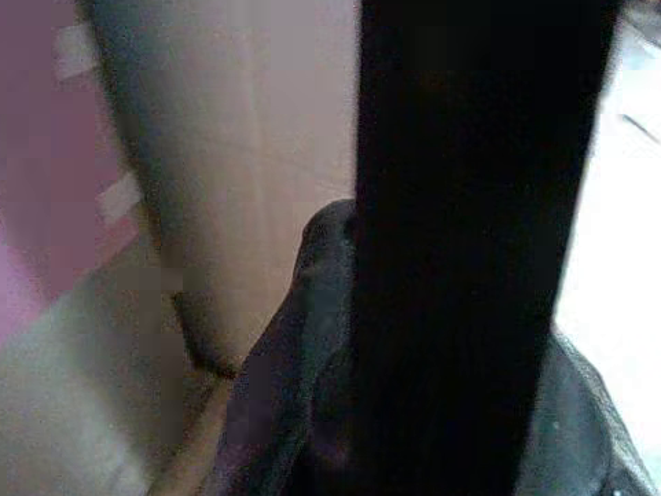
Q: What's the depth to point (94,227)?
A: 51.6 centimetres
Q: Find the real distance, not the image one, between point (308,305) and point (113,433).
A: 67.0 centimetres
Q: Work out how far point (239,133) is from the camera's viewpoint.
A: 58.8 centimetres
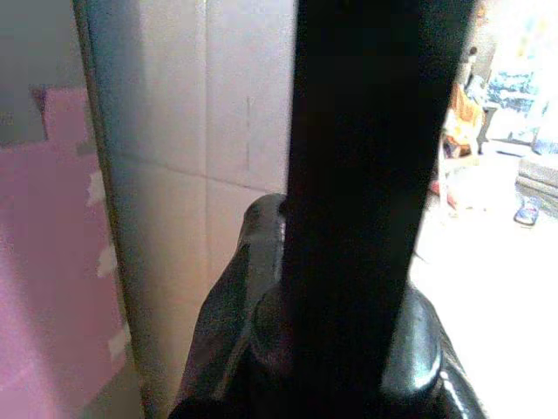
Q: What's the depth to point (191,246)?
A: 59.2 centimetres
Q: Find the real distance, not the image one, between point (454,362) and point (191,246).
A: 55.9 centimetres
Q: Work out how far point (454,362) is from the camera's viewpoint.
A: 6.4 centimetres
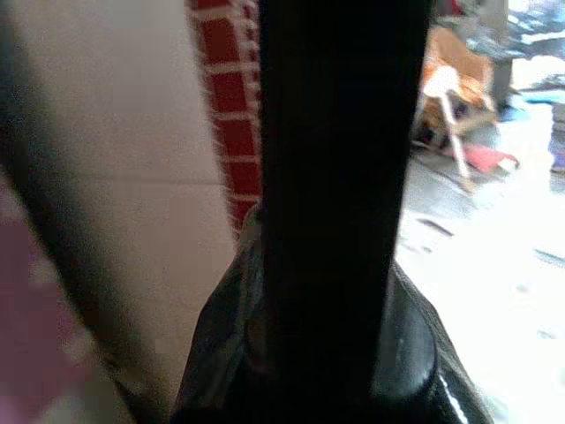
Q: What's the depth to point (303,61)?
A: 5.0 centimetres
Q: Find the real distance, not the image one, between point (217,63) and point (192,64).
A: 4.0 centimetres
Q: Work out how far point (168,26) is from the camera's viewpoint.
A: 40.6 centimetres
